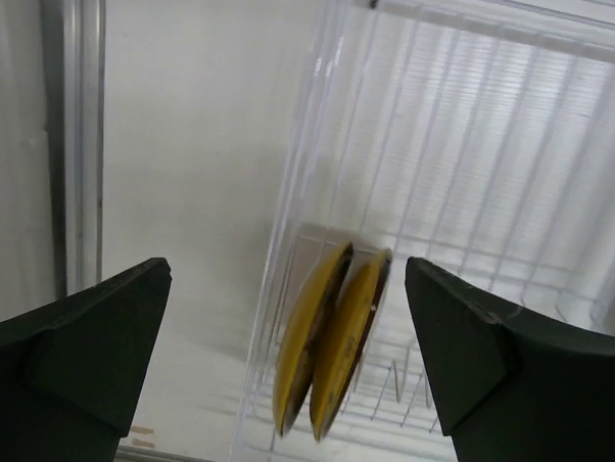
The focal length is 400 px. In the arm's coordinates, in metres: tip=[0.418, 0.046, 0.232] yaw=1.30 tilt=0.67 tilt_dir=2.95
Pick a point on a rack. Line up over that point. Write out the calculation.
Rack: at (459, 140)
Where the gripper would land: (307, 189)
Offset right in the image: about 0.128 m
Offset up in the image: about 0.042 m
Image right, in the arm's axes = (cos(yaw), sin(yaw)) = (cos(1.30), sin(1.30)) = (0.267, 0.964)
Image up, in the arm's axes = (-sin(yaw), cos(yaw)) = (-0.964, 0.267)
Move = offset right * image right + offset up * image up = 0.128 * (0.267, 0.964) + 0.042 * (-0.964, 0.267) = (-0.006, 0.135) m
Target = tip + move = (0.418, 0.046) + (-0.006, 0.135) = (0.412, 0.181) m
Length of the move = sqrt((-0.006)^2 + 0.135^2) = 0.135 m
Lined up before the move (within 0.02 m)? 0.135 >= 0.02, so no
